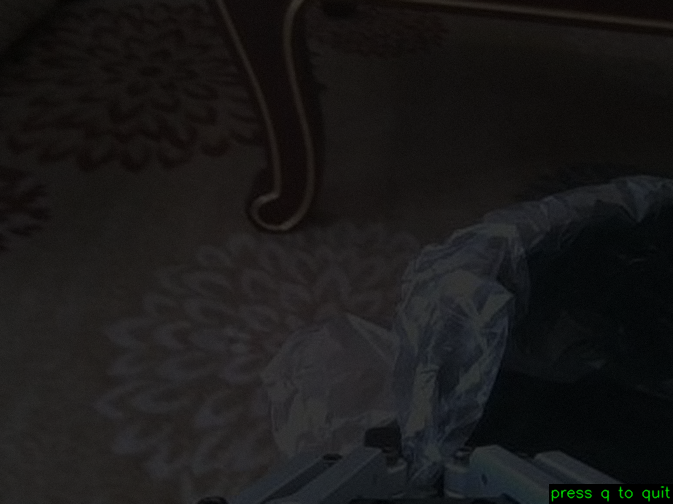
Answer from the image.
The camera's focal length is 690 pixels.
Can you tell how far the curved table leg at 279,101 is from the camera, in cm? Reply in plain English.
About 77 cm from the camera.
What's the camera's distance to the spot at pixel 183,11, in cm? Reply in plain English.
The camera is 140 cm from the spot at pixel 183,11.
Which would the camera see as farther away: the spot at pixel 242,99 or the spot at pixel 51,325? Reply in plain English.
The spot at pixel 242,99, I'd say.
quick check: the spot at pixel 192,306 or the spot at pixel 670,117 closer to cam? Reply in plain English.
The spot at pixel 192,306, it seems.
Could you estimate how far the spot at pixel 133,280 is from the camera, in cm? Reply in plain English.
It's about 82 cm away.
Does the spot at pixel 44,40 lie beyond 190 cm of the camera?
Nope.
